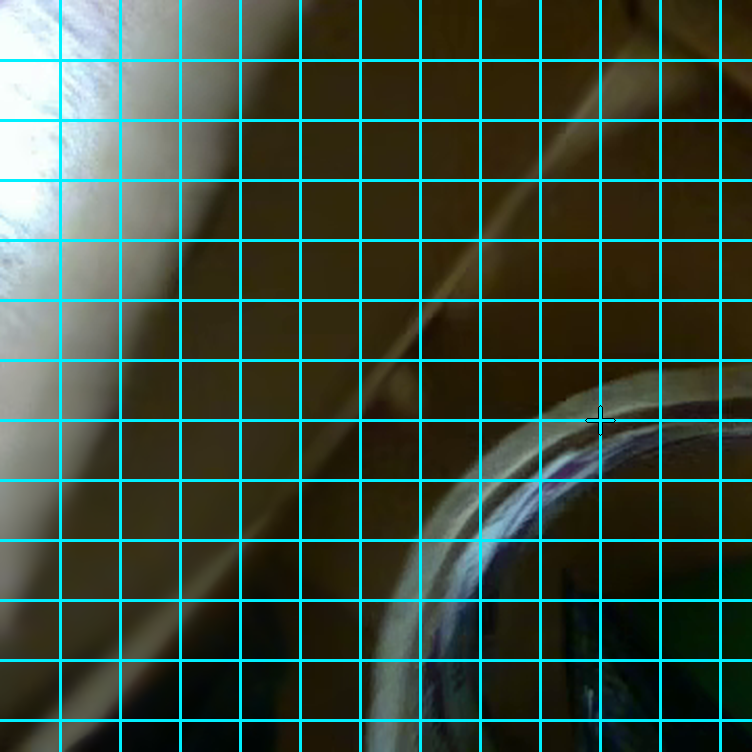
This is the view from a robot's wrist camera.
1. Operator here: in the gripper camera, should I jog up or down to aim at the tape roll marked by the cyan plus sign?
up
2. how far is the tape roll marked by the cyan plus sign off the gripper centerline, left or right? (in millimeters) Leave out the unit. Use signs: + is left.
-32
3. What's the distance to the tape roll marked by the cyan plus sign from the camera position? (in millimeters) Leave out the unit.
126
